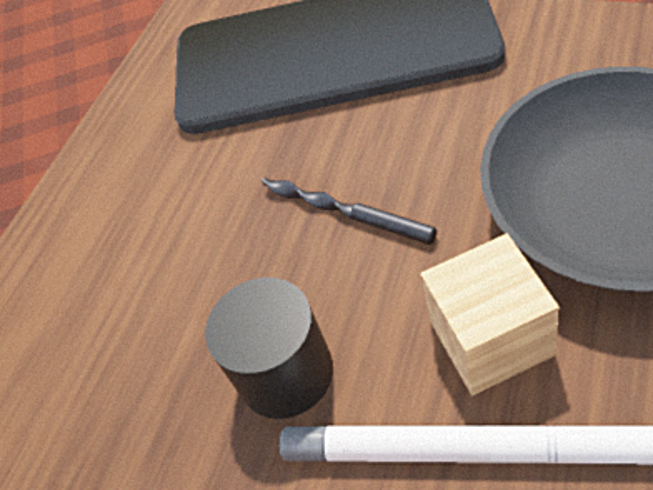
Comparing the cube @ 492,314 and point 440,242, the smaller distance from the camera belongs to the cube @ 492,314.
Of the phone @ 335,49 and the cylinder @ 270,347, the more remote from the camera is the phone.
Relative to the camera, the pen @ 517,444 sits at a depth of 221mm.
